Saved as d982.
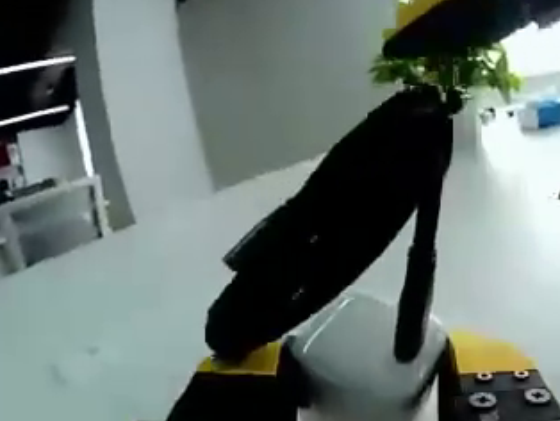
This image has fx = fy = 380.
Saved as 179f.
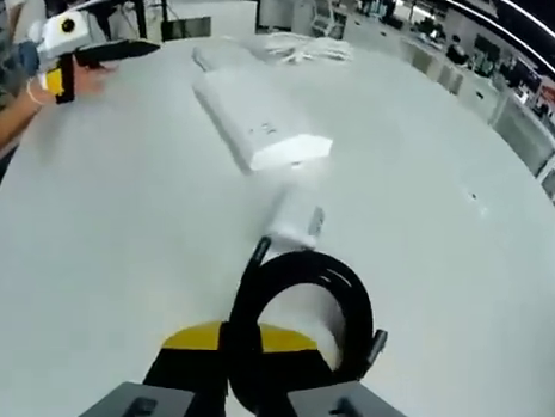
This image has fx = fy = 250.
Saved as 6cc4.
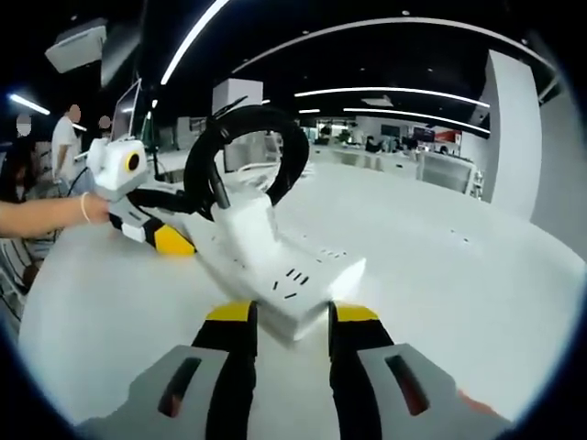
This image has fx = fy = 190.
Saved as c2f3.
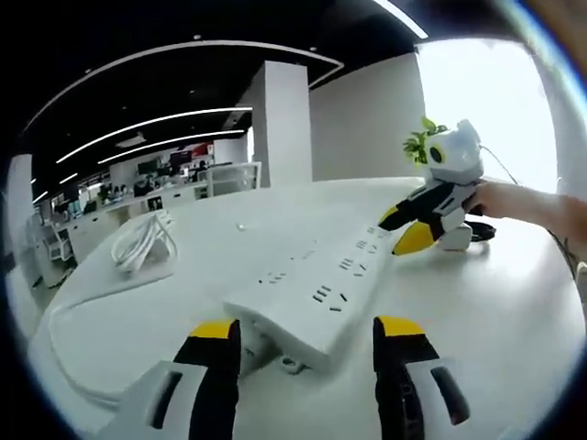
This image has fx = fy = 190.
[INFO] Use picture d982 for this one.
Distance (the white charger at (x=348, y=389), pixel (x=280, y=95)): 301 cm
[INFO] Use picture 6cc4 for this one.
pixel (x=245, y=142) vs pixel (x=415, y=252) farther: pixel (x=245, y=142)
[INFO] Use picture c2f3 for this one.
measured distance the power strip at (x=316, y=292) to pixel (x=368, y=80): 319 cm
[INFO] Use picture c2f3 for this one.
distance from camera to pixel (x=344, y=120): 279 cm
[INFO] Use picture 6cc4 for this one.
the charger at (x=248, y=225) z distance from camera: 13 cm
